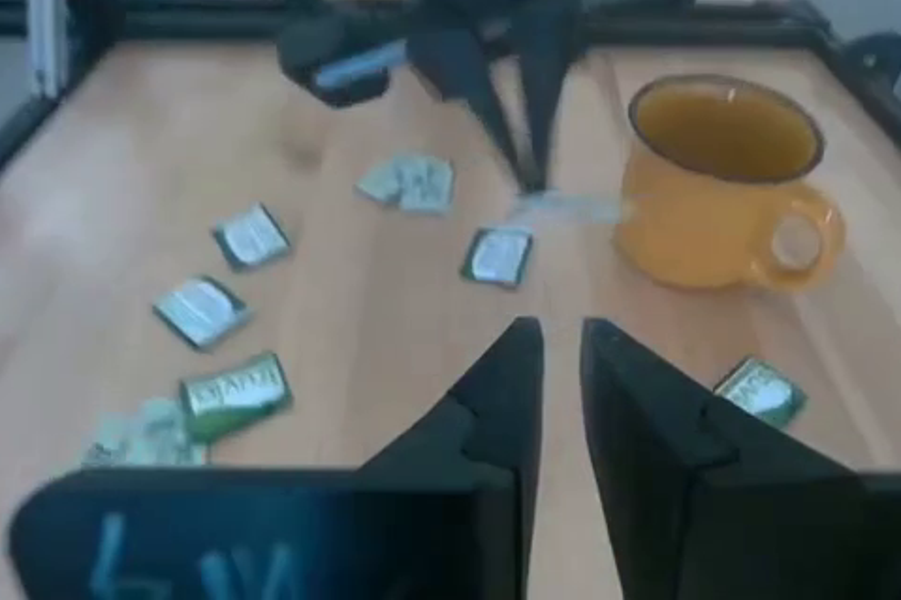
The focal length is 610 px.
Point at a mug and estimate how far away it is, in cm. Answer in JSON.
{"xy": [730, 142], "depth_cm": 39.4}
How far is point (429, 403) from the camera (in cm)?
32.2
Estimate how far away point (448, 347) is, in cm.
34.9
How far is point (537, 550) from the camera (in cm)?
26.9
